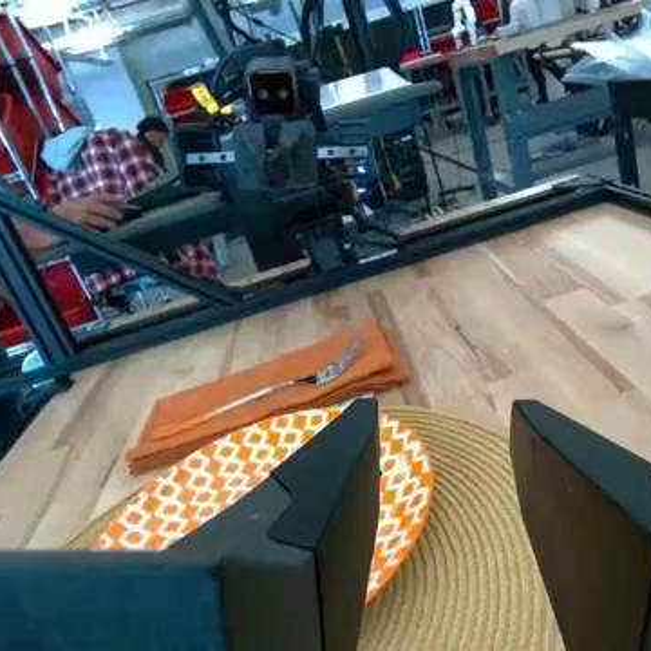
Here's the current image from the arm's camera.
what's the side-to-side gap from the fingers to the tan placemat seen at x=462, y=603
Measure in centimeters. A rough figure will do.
2 cm to the right.

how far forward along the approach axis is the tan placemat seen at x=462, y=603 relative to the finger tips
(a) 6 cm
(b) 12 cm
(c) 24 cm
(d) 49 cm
(b) 12 cm

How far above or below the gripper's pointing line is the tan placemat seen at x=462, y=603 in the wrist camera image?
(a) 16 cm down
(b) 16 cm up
(a) 16 cm down

